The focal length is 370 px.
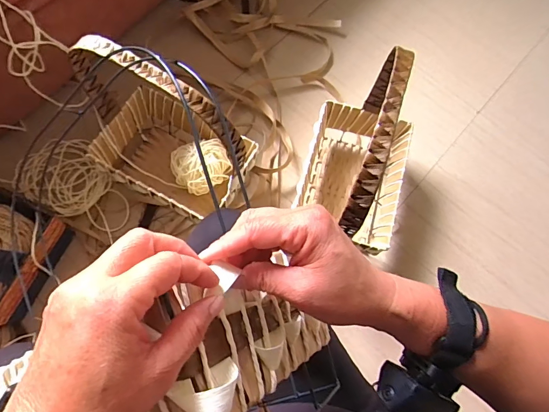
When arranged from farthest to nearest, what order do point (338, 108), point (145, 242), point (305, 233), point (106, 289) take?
point (338, 108) > point (305, 233) > point (145, 242) > point (106, 289)

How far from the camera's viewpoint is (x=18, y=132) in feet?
3.508

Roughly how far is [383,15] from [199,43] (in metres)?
0.646

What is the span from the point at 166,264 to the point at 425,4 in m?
1.498

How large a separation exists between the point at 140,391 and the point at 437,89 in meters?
1.197

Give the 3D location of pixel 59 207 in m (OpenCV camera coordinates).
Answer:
(-0.558, 0.005, 0.975)

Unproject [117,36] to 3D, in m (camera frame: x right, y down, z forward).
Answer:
(-0.480, -0.520, 1.152)

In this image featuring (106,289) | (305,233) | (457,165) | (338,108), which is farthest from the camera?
(457,165)

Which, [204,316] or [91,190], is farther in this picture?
[91,190]

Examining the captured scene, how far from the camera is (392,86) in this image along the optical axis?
0.647 metres

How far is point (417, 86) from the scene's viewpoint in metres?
1.176

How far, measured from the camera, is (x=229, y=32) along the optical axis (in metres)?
1.204

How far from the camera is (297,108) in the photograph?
112.7cm

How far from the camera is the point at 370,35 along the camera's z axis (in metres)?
1.266

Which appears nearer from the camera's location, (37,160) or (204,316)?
(204,316)

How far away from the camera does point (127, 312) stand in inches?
7.29

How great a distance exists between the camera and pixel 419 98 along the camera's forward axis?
3.832 ft

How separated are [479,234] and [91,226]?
1.054 metres

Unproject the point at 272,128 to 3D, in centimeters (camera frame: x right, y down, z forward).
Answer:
(-0.7, -21.6, 104.5)

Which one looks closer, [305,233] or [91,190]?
[305,233]

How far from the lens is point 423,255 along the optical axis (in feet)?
3.375

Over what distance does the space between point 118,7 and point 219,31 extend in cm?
30.7

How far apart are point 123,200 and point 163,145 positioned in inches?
7.36
